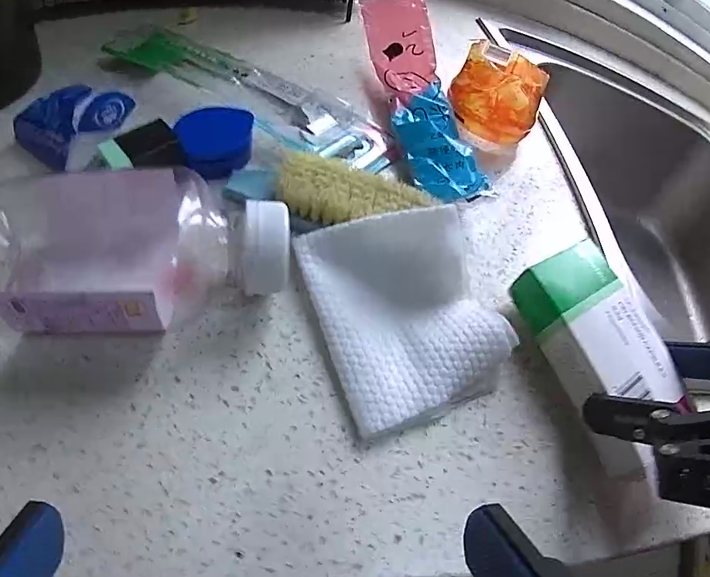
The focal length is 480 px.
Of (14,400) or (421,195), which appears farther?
(421,195)

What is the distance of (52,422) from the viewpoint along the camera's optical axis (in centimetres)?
14.8

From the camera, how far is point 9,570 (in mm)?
59

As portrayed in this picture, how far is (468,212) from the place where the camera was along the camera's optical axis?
10.23 inches

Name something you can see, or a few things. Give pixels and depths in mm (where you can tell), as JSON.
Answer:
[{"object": "white cloth", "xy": [401, 319], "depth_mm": 201}, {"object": "brush", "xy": [346, 188], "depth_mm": 221}, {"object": "pink label", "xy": [99, 250]}, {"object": "pink wrapper", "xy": [397, 45], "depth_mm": 300}, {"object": "blue wrapper", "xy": [435, 145], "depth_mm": 256}, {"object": "orange cup", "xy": [497, 99], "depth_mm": 274}]

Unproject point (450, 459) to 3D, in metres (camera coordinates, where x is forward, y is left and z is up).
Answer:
(0.179, -0.040, -0.066)

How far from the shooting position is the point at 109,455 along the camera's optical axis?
5.82 inches

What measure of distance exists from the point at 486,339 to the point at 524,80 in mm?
178

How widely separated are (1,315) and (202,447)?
4.05 inches

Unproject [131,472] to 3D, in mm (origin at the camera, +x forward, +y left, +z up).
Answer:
(147, 80, -65)

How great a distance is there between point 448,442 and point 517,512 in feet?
0.142

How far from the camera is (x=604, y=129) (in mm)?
500

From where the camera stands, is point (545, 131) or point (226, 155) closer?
point (226, 155)

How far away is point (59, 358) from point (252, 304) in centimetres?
8.4

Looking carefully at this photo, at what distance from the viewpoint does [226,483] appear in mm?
154

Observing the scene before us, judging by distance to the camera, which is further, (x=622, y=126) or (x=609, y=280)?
(x=622, y=126)

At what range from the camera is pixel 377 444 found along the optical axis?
0.575 ft

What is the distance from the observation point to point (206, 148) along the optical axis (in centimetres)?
22.9
